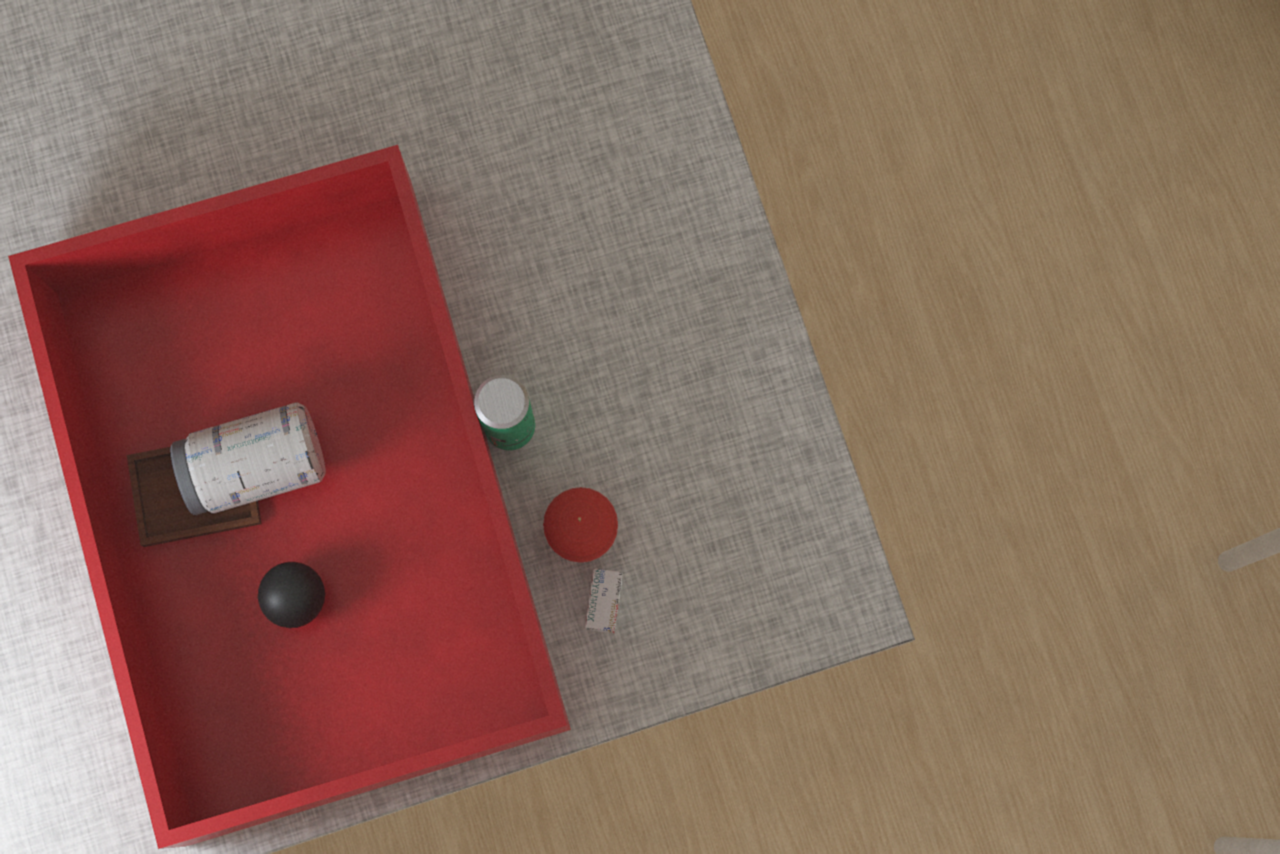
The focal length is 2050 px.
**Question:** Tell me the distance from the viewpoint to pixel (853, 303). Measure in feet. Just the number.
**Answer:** 9.3

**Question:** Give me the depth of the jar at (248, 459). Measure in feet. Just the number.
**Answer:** 6.6

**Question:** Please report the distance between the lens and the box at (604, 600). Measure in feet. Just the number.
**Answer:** 6.8

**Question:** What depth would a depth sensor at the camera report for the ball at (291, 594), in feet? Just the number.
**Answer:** 6.6

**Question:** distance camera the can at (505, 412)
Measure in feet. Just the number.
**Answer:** 6.5

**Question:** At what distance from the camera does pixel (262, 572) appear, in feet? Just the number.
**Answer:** 6.9

